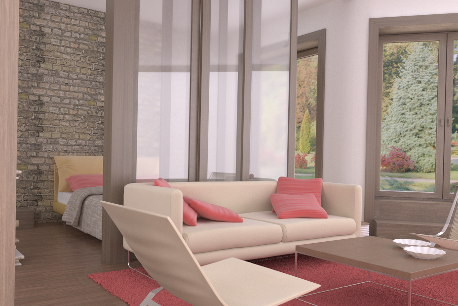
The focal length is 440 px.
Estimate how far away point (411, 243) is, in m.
3.034
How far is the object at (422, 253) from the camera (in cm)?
277.7
